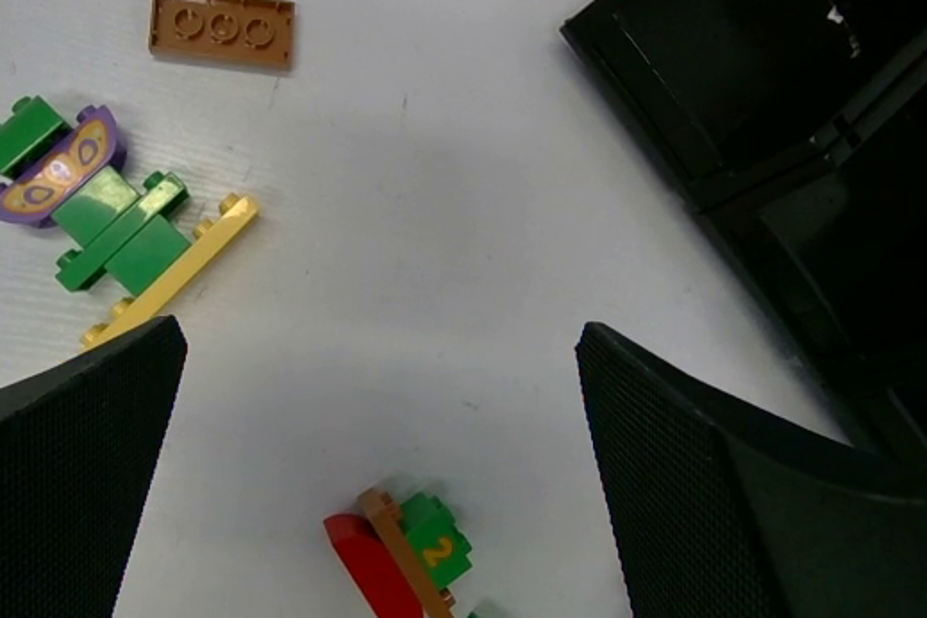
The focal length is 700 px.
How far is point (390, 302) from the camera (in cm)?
34.8
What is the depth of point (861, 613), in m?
0.060
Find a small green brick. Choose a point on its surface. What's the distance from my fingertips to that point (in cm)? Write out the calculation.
Where the fingertips would meet: pixel (377, 332), depth ~ 14.9 cm
Small green brick: pixel (11, 145), depth ~ 27.1 cm
Forward = object depth - fingertip depth = 27.1 - 14.9 = 12.2 cm
Right of the fingertips ~ -14.8 cm
Down from the fingertips ~ -5.8 cm
Straight-line distance = sqrt(forward**2 + right**2 + down**2) = sqrt(12.2**2 + (-14.8)**2 + (-5.8)**2) = 20.0 cm
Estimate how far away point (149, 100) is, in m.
0.325
